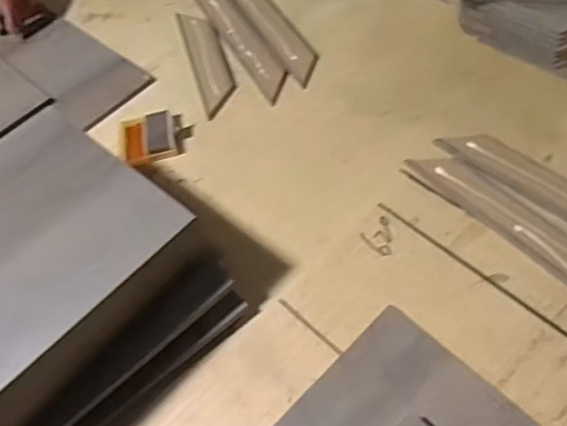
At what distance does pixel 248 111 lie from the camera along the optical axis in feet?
2.430

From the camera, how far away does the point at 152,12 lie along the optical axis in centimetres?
89.3

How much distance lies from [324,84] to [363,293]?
0.302m

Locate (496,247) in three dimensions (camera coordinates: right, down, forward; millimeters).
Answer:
(221, 36, 572)

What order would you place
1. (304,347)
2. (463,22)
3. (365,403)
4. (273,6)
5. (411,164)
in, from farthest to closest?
1. (273,6)
2. (463,22)
3. (411,164)
4. (304,347)
5. (365,403)

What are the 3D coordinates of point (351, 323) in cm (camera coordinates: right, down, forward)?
(6.8, 10.8, 56.3)

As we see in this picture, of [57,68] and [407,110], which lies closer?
[407,110]

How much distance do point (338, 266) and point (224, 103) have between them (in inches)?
11.09

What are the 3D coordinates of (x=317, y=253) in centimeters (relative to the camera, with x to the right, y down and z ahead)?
(3.7, 4.3, 61.2)

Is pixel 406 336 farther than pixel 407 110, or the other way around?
pixel 407 110

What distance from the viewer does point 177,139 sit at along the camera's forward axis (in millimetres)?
735

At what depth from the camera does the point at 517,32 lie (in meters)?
0.684

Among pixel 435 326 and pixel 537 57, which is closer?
pixel 435 326

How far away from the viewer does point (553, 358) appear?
0.502 m

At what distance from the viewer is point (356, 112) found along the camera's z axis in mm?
717

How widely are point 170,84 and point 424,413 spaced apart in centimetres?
52.8

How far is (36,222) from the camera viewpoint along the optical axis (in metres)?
0.577

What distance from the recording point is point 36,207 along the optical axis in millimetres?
582

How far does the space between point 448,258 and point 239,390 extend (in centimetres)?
24.2

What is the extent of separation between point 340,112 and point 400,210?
169 millimetres

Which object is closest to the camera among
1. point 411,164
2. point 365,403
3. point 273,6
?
point 365,403

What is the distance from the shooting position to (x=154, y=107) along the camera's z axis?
0.766 m

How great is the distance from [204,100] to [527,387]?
0.514 meters
